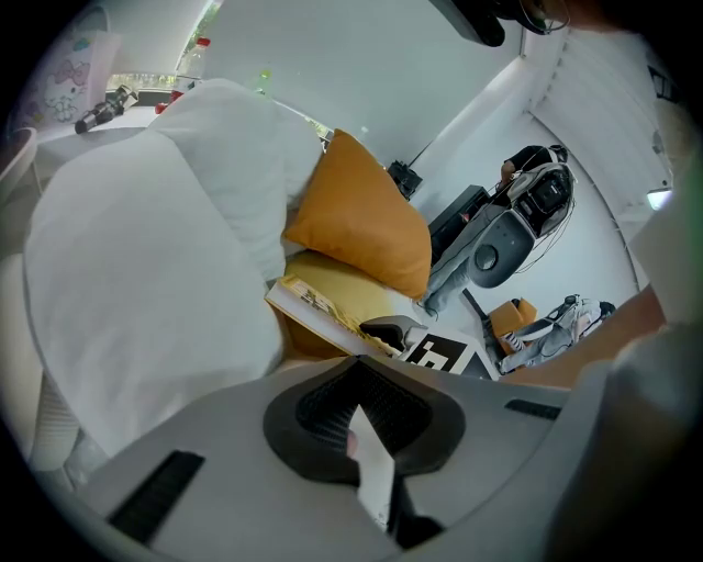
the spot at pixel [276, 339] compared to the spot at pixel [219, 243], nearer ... spot at pixel [219, 243]
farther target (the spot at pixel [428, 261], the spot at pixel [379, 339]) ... spot at pixel [428, 261]
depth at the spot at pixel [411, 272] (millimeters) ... 502
